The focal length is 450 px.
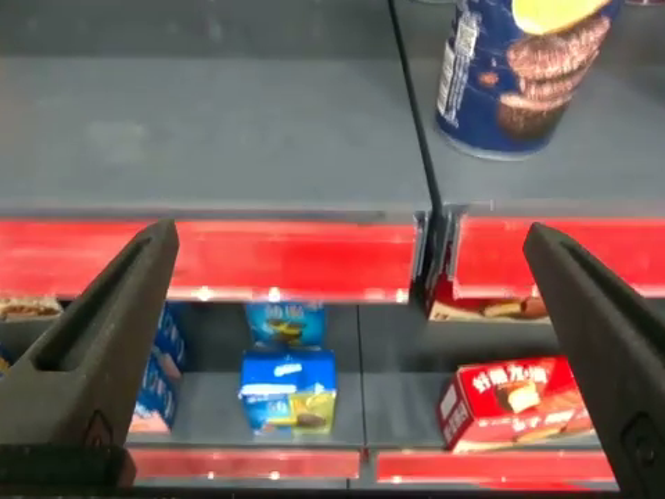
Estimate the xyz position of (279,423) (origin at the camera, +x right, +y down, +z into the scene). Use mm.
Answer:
(-63, 205, 533)

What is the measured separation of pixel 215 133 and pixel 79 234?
0.09 meters

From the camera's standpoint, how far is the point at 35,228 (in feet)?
0.73

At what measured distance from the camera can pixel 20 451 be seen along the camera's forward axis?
0.06 meters

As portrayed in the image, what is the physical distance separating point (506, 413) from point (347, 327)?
244 mm

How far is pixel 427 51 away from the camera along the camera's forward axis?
319 millimetres

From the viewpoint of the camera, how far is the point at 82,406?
0.232 ft

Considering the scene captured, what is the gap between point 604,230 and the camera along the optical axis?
0.23 meters

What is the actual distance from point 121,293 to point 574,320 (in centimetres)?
9.7

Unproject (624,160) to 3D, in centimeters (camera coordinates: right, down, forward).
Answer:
(16.2, -5.0, 25.4)

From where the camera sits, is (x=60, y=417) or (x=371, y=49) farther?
(x=371, y=49)

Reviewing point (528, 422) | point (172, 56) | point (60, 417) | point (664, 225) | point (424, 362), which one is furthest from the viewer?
point (424, 362)

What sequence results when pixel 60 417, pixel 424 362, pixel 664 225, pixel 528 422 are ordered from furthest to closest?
pixel 424 362, pixel 528 422, pixel 664 225, pixel 60 417

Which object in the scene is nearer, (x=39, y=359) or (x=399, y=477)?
(x=39, y=359)

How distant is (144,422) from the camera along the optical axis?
0.53 metres

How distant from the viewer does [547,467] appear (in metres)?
0.56

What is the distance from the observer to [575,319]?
0.330 feet

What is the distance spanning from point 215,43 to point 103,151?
12.4 cm

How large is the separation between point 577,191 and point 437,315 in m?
0.43

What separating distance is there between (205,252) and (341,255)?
0.07m

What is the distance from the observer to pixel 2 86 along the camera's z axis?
0.942 feet

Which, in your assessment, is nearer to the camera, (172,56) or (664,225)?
(664,225)

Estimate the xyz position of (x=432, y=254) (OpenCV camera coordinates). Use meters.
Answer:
(0.056, 0.002, 0.254)
